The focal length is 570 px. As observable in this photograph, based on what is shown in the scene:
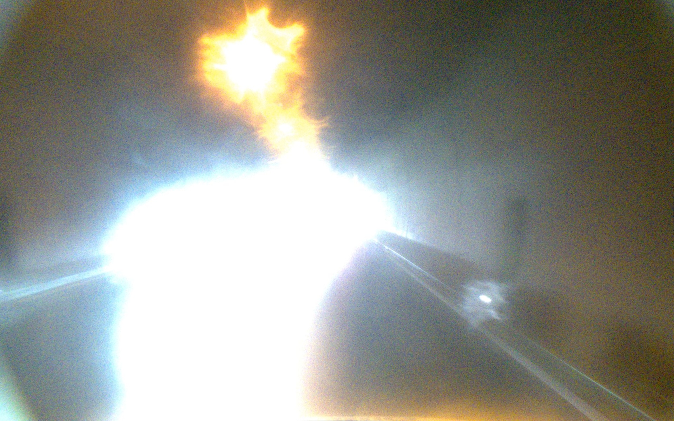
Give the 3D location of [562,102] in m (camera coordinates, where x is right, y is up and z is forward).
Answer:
(3.54, 1.60, 9.10)

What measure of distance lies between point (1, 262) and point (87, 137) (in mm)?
4349

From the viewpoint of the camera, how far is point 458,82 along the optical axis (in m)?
14.3

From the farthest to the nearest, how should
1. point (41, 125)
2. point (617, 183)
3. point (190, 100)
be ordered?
point (190, 100) → point (41, 125) → point (617, 183)

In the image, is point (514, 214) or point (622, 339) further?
point (514, 214)

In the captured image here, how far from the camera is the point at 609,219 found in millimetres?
7579

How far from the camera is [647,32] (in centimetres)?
660

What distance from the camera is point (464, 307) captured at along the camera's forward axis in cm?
902

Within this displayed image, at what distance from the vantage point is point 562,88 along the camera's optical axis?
359 inches

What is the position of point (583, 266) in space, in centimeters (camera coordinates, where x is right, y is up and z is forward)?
(351, -82, 824)

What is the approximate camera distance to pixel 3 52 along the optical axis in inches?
425

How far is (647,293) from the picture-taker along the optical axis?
6.66 m

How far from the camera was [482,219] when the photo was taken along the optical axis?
14248 mm

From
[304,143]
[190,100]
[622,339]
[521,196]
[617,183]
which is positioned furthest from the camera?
[304,143]

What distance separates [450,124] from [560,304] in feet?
30.0

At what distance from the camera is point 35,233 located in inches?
496

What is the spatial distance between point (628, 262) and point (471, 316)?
2.21m

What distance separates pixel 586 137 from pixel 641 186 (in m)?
1.62

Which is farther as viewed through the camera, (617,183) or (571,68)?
(571,68)

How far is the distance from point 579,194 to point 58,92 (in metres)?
11.3

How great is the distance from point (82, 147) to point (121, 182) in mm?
3459

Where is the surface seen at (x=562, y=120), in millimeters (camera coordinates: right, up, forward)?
(3553, 1326, 9149)

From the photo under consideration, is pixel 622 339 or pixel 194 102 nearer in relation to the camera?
pixel 622 339
